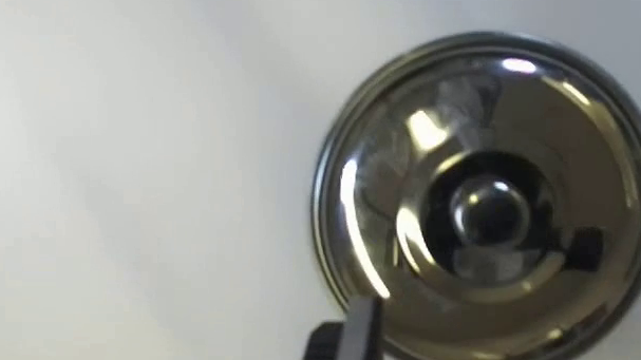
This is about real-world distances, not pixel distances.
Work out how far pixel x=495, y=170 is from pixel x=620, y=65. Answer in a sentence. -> I'd say 4.1 centimeters.
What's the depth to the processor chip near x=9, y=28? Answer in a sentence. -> I can't see the processor chip here.
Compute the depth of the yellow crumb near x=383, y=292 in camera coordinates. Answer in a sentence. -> I don't see a yellow crumb.
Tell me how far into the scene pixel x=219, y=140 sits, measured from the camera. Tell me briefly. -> 21.3 centimeters or so.
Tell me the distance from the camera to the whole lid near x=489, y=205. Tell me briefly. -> Looks like 19.7 centimeters.
